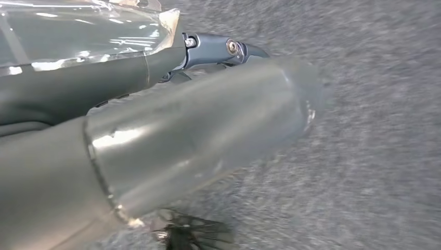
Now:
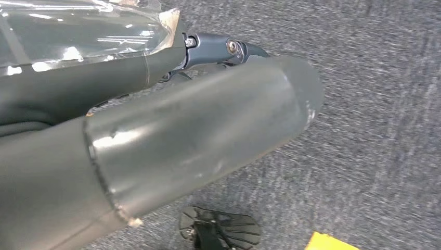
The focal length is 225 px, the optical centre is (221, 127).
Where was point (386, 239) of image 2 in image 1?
out of view
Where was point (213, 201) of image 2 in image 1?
[197, 212]
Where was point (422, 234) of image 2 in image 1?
out of view
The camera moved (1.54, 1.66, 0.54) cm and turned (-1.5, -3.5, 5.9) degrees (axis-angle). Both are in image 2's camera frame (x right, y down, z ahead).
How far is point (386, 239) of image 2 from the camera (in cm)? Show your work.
Match in image 1: out of view, so can't triangulate
Depth ≈ 51.1 cm
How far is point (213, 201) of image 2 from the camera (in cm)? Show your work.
Match in image 1: (197, 212)
Lens distortion: small
Corrected for the turn = (197, 212) rotated by (1.5, 3.5, -5.9) degrees = (219, 206)
Parallax in x = 219 − 213 = 6 px, too small to triangulate
Depth ≈ 55.9 cm
